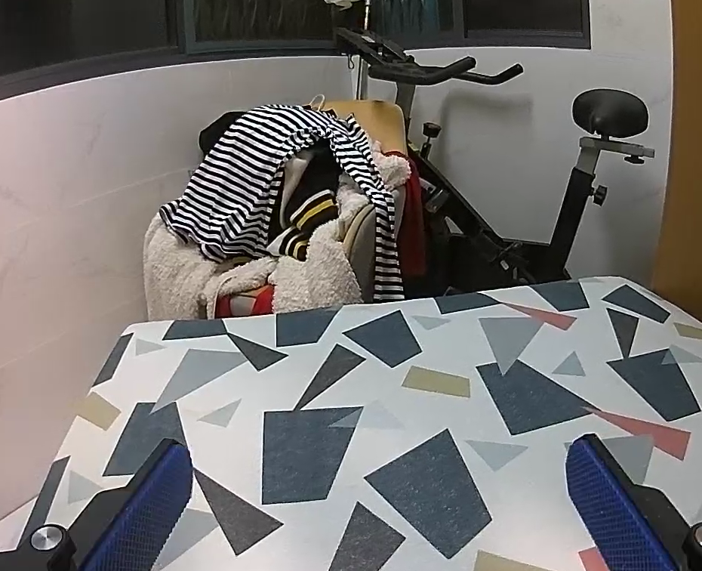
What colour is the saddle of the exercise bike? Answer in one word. Black
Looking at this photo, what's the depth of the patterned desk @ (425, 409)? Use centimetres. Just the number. 52.4
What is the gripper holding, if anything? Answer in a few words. Nothing, it is empty
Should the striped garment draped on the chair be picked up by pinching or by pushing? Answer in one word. Pinching
